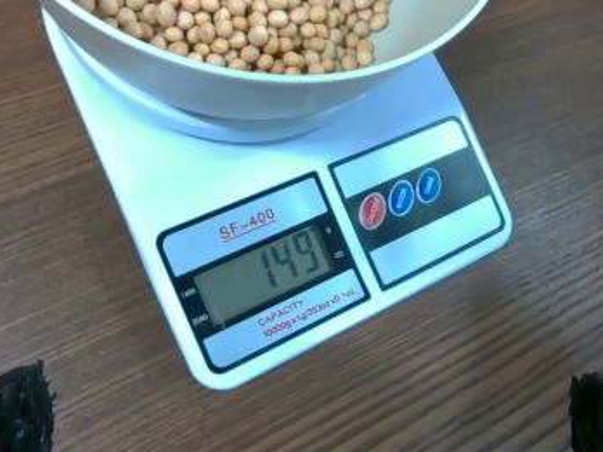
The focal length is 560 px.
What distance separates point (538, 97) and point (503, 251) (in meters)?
0.089

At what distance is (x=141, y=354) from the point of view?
0.217 meters

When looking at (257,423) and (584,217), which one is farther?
(584,217)

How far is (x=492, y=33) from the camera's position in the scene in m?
0.292

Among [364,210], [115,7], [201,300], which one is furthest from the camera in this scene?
[364,210]

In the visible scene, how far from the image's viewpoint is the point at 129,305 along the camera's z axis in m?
0.221

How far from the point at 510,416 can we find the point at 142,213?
0.175 meters

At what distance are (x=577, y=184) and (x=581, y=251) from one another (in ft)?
0.116

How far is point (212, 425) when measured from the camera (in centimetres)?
21.7

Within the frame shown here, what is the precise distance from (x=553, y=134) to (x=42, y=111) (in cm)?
24.2

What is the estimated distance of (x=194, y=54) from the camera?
190 mm

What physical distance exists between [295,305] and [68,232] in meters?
0.093

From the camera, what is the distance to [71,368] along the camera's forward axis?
211 millimetres

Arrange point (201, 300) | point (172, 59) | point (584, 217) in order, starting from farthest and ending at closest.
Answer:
1. point (584, 217)
2. point (201, 300)
3. point (172, 59)

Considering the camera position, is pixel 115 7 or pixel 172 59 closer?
pixel 172 59

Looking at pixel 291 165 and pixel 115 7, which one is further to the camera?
pixel 291 165

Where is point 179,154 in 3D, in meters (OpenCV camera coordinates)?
(-0.046, -0.027, 0.215)

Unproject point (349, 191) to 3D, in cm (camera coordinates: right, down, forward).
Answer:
(2.0, -1.4, 22.9)

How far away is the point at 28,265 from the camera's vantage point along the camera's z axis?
0.710 feet

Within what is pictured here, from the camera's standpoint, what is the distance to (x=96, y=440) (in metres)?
0.207

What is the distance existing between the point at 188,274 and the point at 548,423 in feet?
0.553

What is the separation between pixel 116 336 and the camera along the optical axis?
0.217 metres

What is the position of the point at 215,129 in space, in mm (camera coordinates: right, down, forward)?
(-31, -35, 204)
